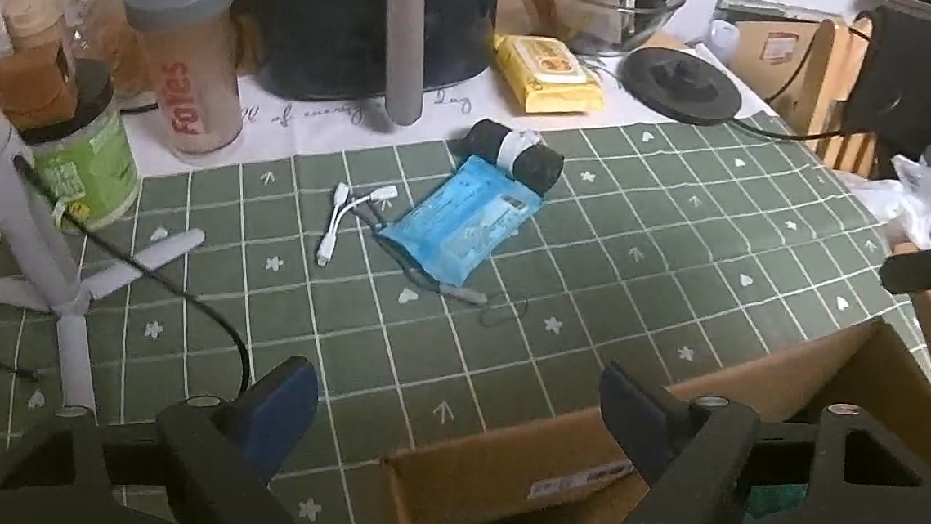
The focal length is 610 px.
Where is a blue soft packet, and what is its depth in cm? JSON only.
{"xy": [458, 226], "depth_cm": 48.0}
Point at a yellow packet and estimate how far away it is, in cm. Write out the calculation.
Position in the image: (548, 74)
Opposite edges: (499, 75), (594, 75)
Apparent size = 594 - 499 = 95 px
True size ≈ 10.2 cm
Distance = focal length · true size / apparent size = 610 · 10.2 / 95 = 65.5 cm
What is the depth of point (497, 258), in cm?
48.2
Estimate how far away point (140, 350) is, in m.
0.39
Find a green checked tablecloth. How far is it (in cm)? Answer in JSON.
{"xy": [629, 209], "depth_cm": 53.5}
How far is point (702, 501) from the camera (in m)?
0.07
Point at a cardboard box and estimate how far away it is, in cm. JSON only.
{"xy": [808, 375], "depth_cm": 26.7}
